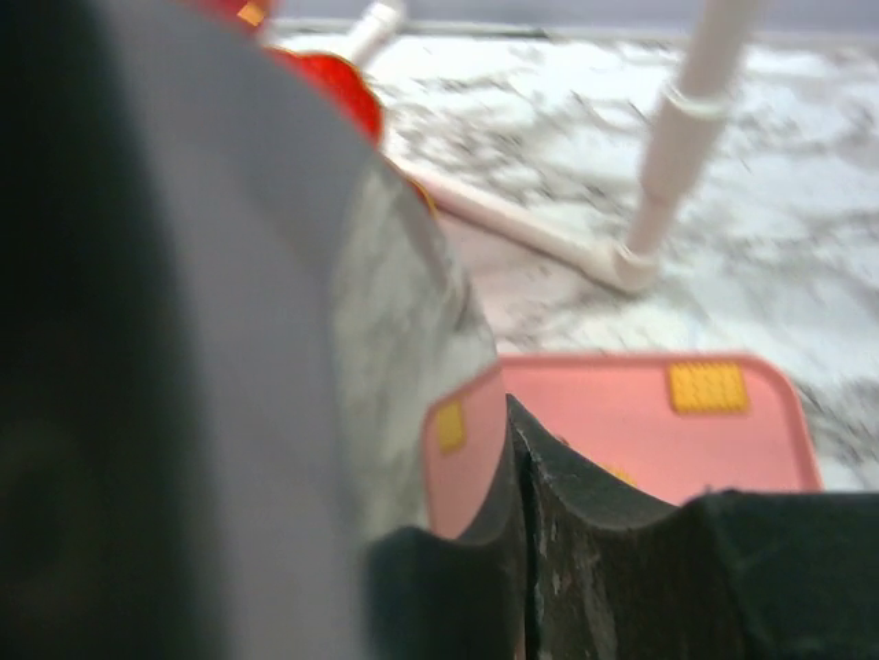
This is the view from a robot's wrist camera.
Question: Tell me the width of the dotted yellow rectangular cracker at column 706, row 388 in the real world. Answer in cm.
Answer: About 4.7 centimeters.

